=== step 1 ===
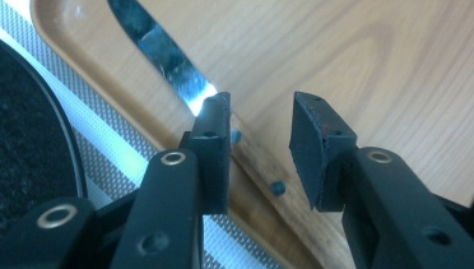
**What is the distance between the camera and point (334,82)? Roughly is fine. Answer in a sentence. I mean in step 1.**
Point (334,82) sits about 6 inches away.

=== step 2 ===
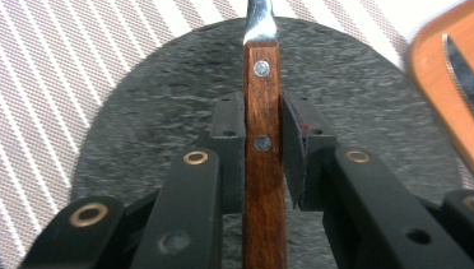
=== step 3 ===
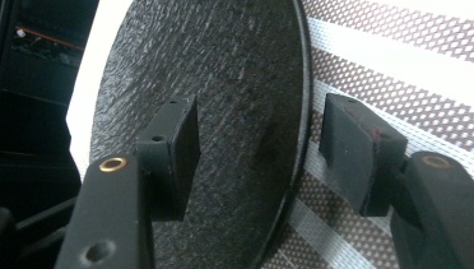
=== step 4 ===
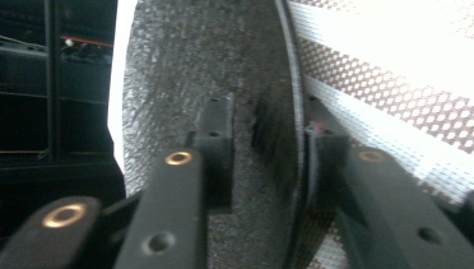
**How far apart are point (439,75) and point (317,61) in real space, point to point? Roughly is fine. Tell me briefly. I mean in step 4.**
~2 inches

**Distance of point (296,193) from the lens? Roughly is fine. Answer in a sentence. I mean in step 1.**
The camera is 5 inches from point (296,193).

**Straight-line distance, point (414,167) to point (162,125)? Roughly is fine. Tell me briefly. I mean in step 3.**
Just about 3 inches.

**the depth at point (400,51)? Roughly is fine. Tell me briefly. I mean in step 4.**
3 inches, roughly.

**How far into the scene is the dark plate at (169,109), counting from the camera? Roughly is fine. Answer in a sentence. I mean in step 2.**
It's roughly 7 inches from the lens.

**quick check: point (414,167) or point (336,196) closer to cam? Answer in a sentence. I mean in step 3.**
That's point (414,167).

